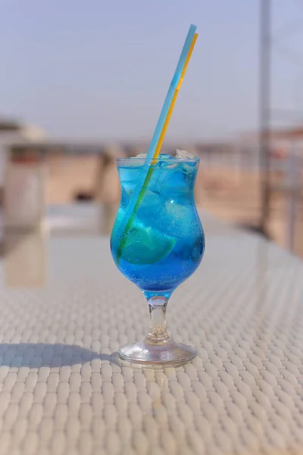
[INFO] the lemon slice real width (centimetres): 4.6
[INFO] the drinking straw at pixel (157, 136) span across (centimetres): 0.7
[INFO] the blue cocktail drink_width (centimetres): 8.2
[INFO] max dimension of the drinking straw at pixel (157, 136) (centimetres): 21.3
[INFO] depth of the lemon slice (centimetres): 77.2
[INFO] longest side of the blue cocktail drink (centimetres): 18.5
